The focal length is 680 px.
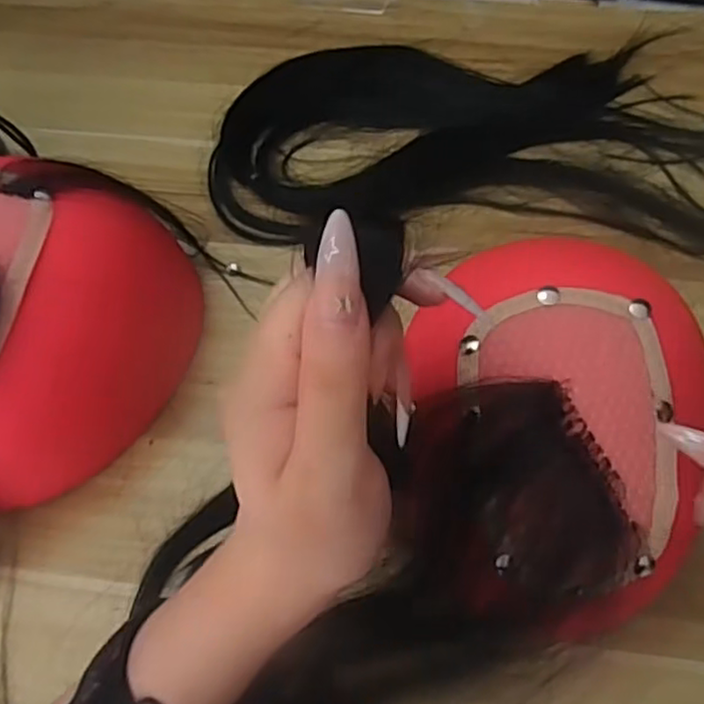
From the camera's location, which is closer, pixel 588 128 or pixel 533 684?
pixel 533 684

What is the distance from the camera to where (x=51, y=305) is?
352 mm

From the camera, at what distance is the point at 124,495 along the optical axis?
0.41m

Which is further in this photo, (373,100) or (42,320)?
(373,100)

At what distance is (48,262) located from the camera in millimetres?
350

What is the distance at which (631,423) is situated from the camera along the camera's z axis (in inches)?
10.50

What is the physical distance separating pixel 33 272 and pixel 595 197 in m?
0.34

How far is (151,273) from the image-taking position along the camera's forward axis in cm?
39.8

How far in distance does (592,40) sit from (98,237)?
401 mm

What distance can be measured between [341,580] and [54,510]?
0.24m

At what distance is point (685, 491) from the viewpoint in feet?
0.89

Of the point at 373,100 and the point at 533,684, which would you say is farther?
the point at 373,100

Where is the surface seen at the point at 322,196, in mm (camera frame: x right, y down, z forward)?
(-19, -110, 474)

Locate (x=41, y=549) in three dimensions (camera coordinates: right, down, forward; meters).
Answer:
(-0.171, 0.108, 0.401)

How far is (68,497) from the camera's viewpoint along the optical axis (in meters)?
0.40

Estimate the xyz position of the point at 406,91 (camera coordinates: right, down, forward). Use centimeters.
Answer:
(4.3, -20.2, 51.4)

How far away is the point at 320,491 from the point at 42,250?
0.23 meters

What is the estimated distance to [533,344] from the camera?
0.28 meters

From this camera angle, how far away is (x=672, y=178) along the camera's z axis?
17.91 inches

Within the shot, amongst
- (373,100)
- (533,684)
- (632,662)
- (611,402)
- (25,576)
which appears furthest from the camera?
(373,100)

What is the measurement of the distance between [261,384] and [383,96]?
0.38 m

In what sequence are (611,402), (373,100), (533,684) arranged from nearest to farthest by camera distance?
(611,402)
(533,684)
(373,100)

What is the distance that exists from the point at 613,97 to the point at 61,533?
47.4 centimetres
